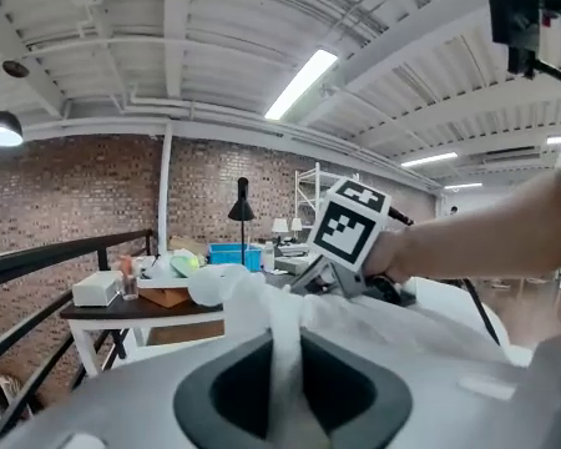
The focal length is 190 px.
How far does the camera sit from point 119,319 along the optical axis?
1.605 feet

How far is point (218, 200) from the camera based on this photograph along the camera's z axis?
2788 millimetres

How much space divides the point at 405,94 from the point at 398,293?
3307 millimetres

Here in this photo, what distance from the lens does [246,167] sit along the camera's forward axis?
9.793ft

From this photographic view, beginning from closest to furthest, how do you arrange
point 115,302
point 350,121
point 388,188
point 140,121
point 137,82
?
point 115,302
point 137,82
point 140,121
point 350,121
point 388,188

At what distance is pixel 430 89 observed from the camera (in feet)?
6.322

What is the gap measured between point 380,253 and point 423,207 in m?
7.042

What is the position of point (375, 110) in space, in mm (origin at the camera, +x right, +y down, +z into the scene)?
(1295, -1579, 2228)

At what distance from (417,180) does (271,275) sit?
601.8cm

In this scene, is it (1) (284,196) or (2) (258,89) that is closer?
(2) (258,89)

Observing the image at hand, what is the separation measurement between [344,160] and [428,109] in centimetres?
189.1

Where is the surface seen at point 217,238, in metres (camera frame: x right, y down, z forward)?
(-0.952, 0.212, 2.761)

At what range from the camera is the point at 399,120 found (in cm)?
280.0

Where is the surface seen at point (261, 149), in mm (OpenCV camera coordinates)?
(-326, -1287, 3101)

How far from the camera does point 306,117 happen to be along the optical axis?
8.570ft

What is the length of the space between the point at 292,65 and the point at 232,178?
5.841ft

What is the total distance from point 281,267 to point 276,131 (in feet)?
8.136

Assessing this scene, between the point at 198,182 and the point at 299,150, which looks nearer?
the point at 198,182

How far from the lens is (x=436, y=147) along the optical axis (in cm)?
345.9

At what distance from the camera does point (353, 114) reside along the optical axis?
9.533 ft

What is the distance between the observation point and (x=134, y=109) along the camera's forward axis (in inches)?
75.74

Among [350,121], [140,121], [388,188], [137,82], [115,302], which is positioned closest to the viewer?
[115,302]

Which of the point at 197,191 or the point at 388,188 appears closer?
the point at 197,191
